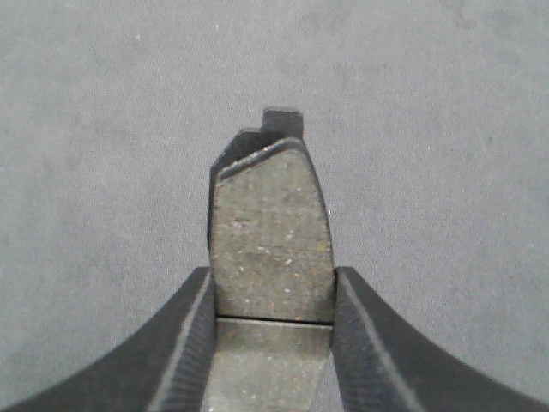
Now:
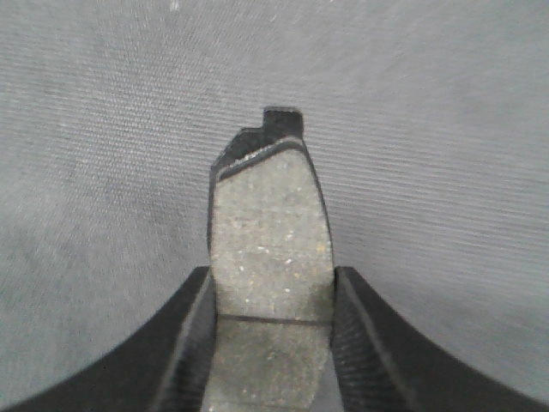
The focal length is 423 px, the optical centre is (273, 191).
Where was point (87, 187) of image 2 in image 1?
[74, 127]
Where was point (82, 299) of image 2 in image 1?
[65, 188]
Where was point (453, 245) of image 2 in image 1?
hidden
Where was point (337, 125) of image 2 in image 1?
[213, 81]
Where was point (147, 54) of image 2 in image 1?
[112, 59]
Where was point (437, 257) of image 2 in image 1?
hidden
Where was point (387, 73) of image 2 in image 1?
[237, 55]
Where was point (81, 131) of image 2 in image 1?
[73, 99]
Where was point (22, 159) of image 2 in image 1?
[38, 117]
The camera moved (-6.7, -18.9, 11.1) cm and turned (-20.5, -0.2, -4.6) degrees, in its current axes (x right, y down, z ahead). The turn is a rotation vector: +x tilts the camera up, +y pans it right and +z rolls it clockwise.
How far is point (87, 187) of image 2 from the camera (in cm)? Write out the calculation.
Match in image 1: (74, 127)
Lens distortion: small
Without the rotation = (74, 127) rotated by (20.5, 0.2, 4.6) degrees = (61, -63)
Disparity in y = -63 - 187 = -250 px
Pixels from centre = -63 - 191 = -254 px
Depth = (focal length × move down - pixels from centre × move ahead) / disparity = (423 × (-18.9) - (-254) × 11.1) / (-250) = (-7994.7 - (-2819.4)) / (-250) = -5175.3 / (-250) = 20.7 cm
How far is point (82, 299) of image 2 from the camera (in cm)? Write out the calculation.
Match in image 1: (65, 188)
Lens distortion: small
Without the rotation = (65, 188) rotated by (20.5, 0.2, 4.6) degrees = (58, 11)
Disparity in y = 11 - 299 = -288 px
Pixels from centre = 11 - 191 = -180 px
Depth = (focal length × move down - pixels from centre × move ahead) / disparity = (423 × (-18.9) - (-180) × 11.1) / (-288) = (-7994.7 - (-1998)) / (-288) = -5996.7 / (-288) = 20.8 cm
